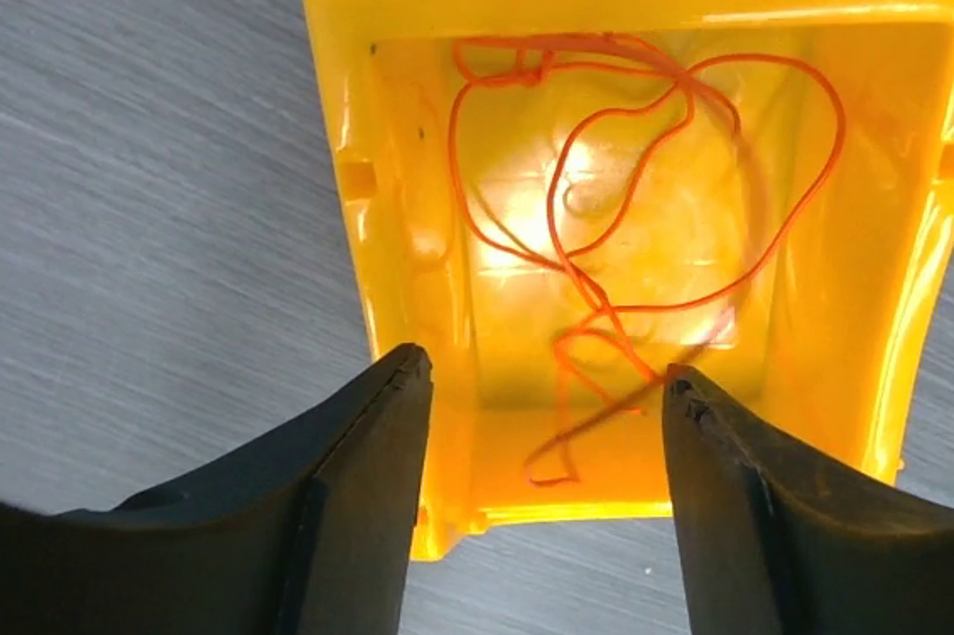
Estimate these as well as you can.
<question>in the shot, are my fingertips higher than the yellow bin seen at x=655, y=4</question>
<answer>No.</answer>
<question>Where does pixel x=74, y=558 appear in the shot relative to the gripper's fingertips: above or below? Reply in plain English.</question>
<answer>In the shot, pixel x=74, y=558 is below the gripper's fingertips.</answer>
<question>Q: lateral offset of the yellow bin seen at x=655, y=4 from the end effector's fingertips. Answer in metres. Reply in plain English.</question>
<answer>The lateral move that lines the hand up with the yellow bin seen at x=655, y=4 is 0.019 metres to the right.</answer>
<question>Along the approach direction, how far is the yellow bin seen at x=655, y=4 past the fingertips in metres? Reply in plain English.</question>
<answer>Moving straight along its axis, the tool tip reaches the level of the yellow bin seen at x=655, y=4 after 0.030 metres.</answer>
